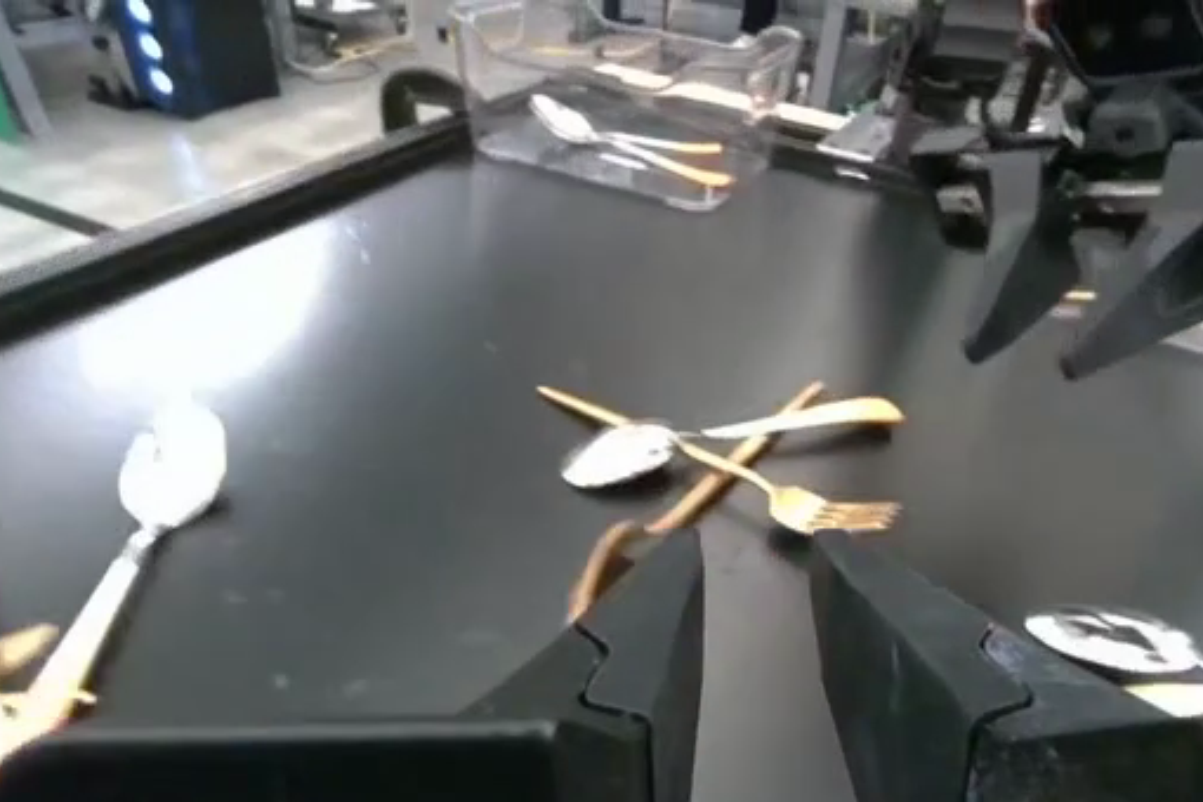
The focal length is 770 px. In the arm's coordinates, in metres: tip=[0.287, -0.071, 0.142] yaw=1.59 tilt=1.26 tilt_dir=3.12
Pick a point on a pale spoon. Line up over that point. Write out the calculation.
Pale spoon: at (163, 472)
Where the gripper would land: below the image
Gap right in the image ≈ -0.207 m
Gap up in the image ≈ 0.158 m
Image right, in the arm's axes = (cos(yaw), sin(yaw)) = (cos(1.59), sin(1.59)) = (-0.019, 1.000)
Image up, in the arm's axes = (-sin(yaw), cos(yaw)) = (-1.000, -0.019)
Move = gap right * image right + gap up * image up = -0.207 * (-0.019, 1.000) + 0.158 * (-1.000, -0.019) = (-0.154, -0.210) m
Target = tip + move = (0.287, -0.071) + (-0.154, -0.210) = (0.133, -0.281) m
Length of the move = sqrt((-0.154)^2 + (-0.210)^2) = 0.260 m
Lined up to begin with (within 0.02 m)? 0.260 >= 0.02, so no
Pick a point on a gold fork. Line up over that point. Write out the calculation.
Gold fork: at (730, 461)
Where the gripper would land: below the image
Gap right in the image ≈ 0.026 m
Gap up in the image ≈ 0.193 m
Image right, in the arm's axes = (cos(yaw), sin(yaw)) = (cos(1.59), sin(1.59)) = (-0.019, 1.000)
Image up, in the arm's axes = (-sin(yaw), cos(yaw)) = (-1.000, -0.019)
Move = gap right * image right + gap up * image up = 0.026 * (-0.019, 1.000) + 0.193 * (-1.000, -0.019) = (-0.193, 0.022) m
Target = tip + move = (0.287, -0.071) + (-0.193, 0.022) = (0.094, -0.049) m
Length of the move = sqrt((-0.193)^2 + 0.022^2) = 0.194 m
Lined up to begin with (within 0.02 m)? 0.194 >= 0.02, so no
